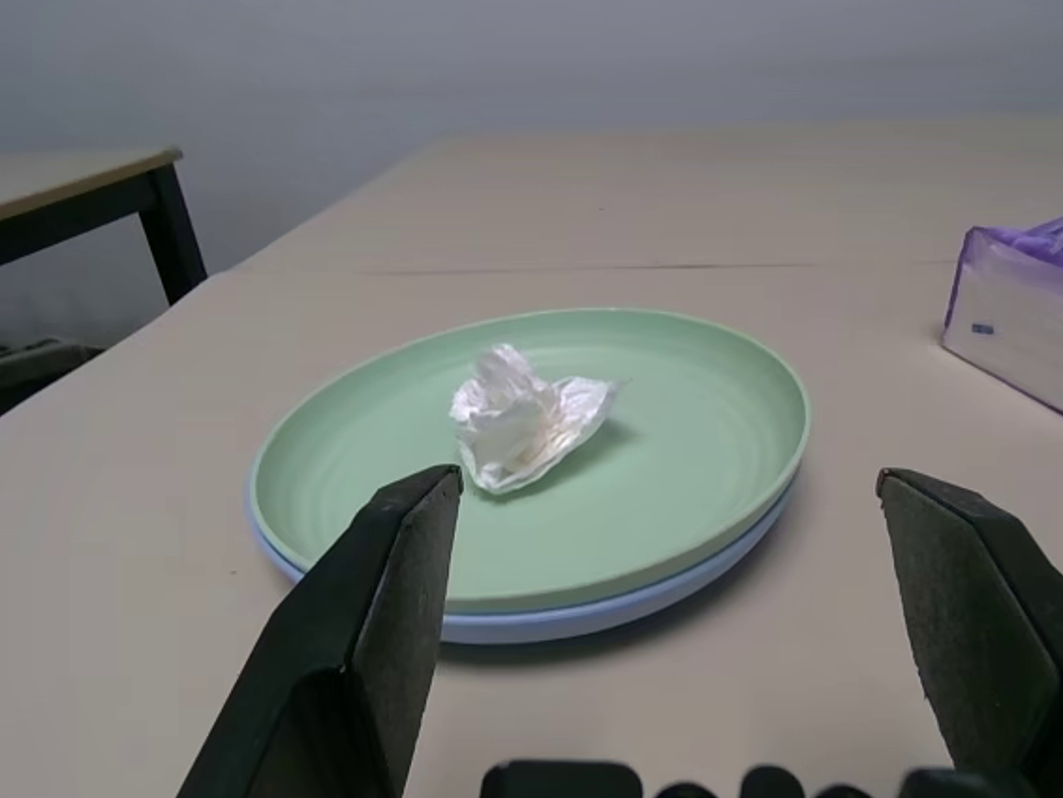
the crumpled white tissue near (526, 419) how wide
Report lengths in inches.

1.8in

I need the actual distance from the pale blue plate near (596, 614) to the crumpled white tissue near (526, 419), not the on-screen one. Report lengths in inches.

3.2in

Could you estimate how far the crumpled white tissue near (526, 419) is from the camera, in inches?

9.9in

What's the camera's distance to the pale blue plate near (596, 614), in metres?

0.193m

